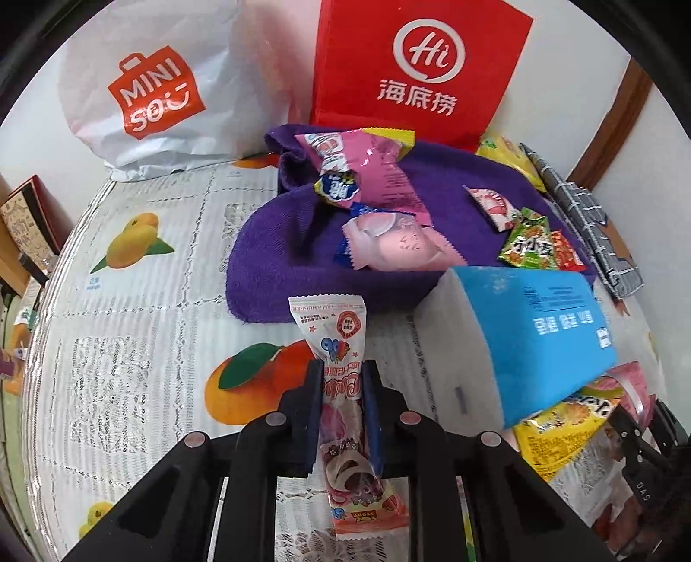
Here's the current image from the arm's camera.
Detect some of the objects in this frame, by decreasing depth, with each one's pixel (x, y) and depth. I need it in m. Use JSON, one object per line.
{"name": "yellow snack packet", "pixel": [499, 149], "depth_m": 0.310}
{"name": "small red snack packet", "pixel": [505, 216], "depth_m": 0.237}
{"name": "green snack packet", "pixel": [529, 244], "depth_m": 0.199}
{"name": "yellow snack packet", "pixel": [406, 138], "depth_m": 0.198}
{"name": "pink snack bag", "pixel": [381, 183], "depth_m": 0.181}
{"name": "pink snack bag", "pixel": [385, 241], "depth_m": 0.153}
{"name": "purple towel", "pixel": [287, 248], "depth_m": 0.145}
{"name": "blue paper box", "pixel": [500, 347], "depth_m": 0.104}

